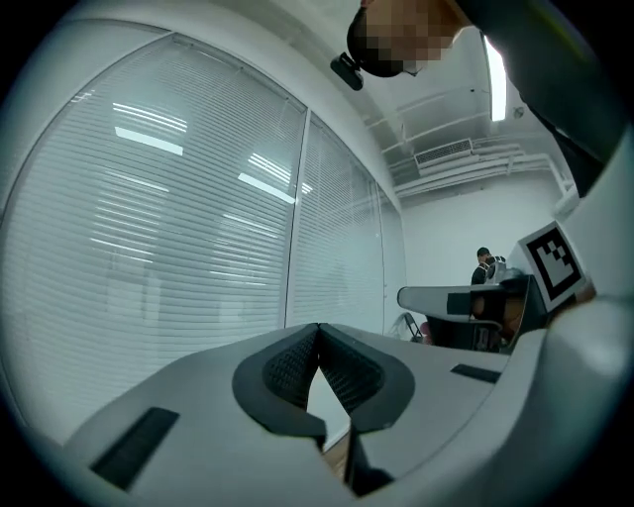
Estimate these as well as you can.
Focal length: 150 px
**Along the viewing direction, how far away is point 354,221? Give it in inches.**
about 40.0 inches

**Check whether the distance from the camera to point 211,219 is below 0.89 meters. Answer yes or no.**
yes

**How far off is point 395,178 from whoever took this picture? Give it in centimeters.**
about 236.0 centimeters

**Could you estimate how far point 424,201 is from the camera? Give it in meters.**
about 2.214 meters

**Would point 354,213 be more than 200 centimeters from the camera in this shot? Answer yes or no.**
no

